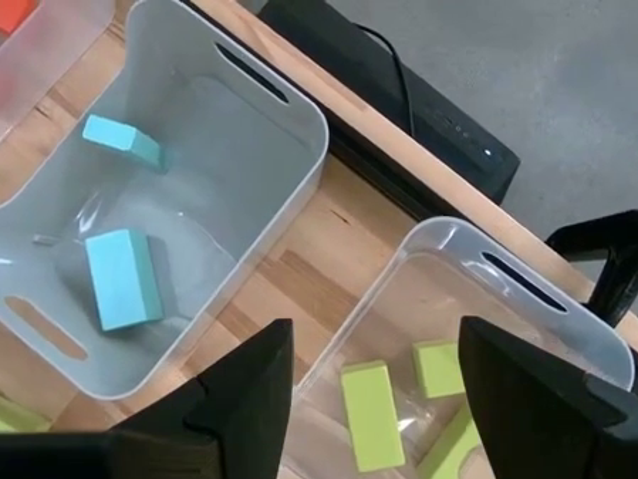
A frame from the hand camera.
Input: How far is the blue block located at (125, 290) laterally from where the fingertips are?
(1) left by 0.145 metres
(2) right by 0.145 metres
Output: 1
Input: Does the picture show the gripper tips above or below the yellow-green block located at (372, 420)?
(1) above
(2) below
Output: 1
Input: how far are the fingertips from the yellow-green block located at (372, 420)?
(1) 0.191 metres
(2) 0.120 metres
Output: 1
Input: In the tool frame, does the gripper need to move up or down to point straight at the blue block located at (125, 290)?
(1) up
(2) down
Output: 2
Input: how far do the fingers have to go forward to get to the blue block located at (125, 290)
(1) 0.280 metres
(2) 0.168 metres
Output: 2
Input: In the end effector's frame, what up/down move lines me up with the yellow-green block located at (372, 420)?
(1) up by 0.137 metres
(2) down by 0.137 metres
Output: 2
